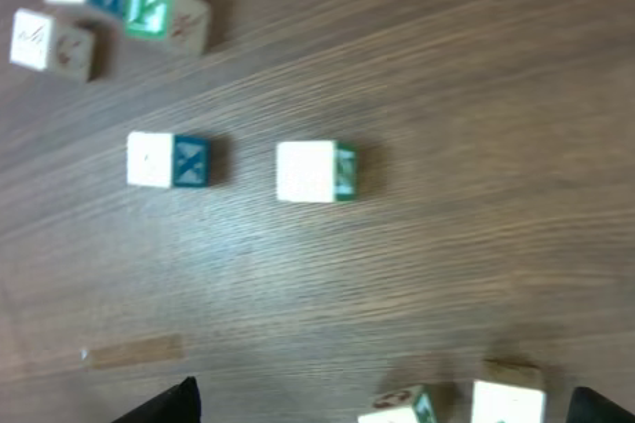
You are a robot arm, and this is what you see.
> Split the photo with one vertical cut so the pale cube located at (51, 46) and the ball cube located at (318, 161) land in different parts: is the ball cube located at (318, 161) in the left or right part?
Right.
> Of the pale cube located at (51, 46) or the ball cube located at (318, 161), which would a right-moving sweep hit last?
The ball cube.
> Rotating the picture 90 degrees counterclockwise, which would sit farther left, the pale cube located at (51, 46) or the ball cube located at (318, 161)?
The pale cube.
